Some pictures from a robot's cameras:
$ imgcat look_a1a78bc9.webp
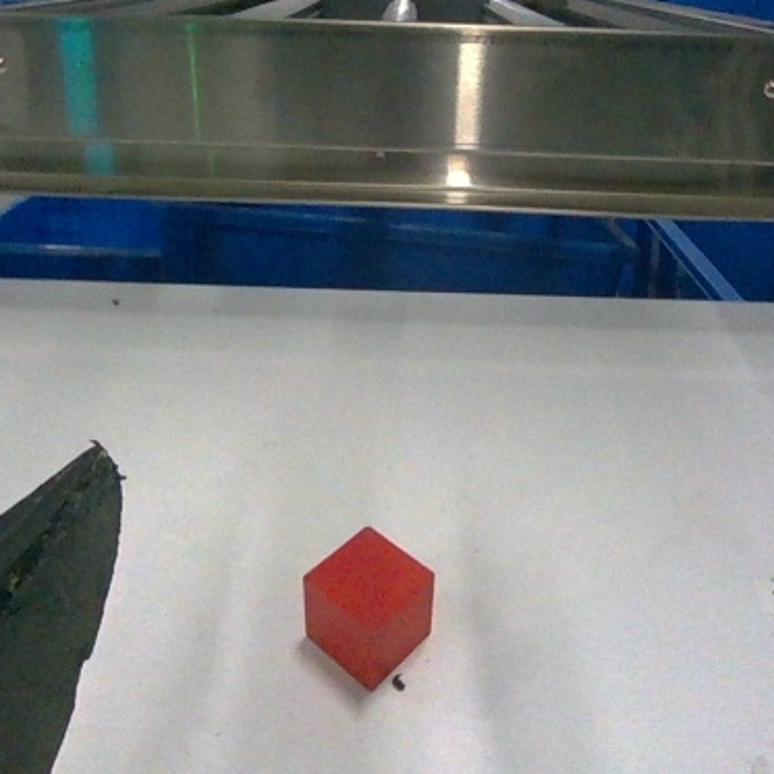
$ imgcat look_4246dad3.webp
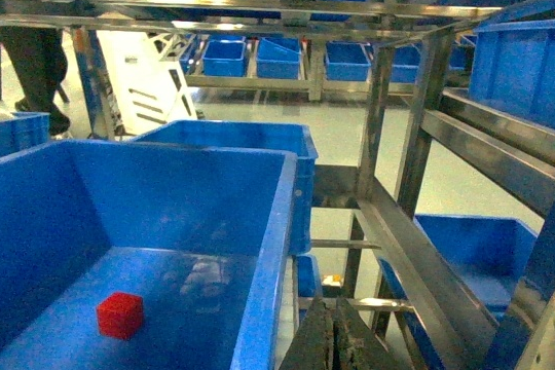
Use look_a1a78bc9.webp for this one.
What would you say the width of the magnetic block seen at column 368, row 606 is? Approx. 0.047 m.
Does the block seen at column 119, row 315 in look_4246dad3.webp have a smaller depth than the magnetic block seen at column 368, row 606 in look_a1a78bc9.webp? Nope.
